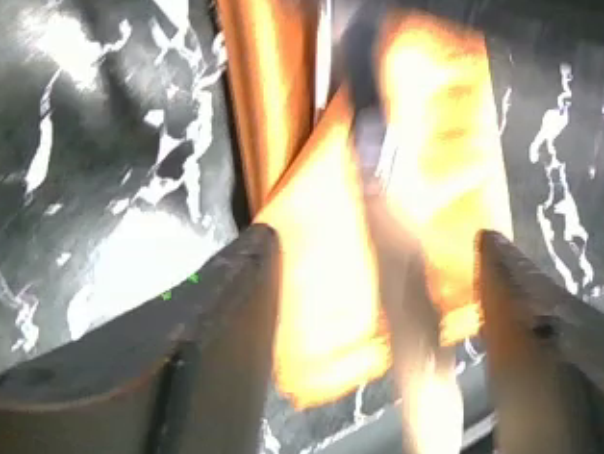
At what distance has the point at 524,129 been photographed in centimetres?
27.3

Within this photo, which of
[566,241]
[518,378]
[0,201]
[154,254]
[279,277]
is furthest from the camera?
[566,241]

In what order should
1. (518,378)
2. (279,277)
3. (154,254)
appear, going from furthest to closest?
(154,254)
(279,277)
(518,378)

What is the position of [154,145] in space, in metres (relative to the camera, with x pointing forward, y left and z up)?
(0.219, 0.042, 0.024)

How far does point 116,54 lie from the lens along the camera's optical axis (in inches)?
8.23

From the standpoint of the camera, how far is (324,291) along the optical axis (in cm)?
22.9

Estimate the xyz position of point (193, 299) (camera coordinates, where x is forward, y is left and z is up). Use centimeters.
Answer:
(10.8, 1.5, -1.0)

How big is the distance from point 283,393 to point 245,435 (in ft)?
0.443

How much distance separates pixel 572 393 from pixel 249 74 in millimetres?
154

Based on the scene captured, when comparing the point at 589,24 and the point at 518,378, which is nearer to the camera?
the point at 589,24

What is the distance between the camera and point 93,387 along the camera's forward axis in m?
0.076

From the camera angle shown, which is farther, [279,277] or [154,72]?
[154,72]

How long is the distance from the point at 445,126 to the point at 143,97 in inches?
3.65

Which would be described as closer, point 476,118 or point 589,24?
point 589,24

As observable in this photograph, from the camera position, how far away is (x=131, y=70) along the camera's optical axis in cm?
21.2

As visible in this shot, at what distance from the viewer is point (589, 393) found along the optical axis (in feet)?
0.240

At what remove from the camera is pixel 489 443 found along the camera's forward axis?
305 mm

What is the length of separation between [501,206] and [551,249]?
5.5cm

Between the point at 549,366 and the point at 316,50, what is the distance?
0.497ft

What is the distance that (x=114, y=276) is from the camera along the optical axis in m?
0.224

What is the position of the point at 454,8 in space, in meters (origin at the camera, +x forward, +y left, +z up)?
(0.079, -0.017, 0.024)

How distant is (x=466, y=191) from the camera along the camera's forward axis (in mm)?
241

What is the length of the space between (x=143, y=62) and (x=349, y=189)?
6.9 cm
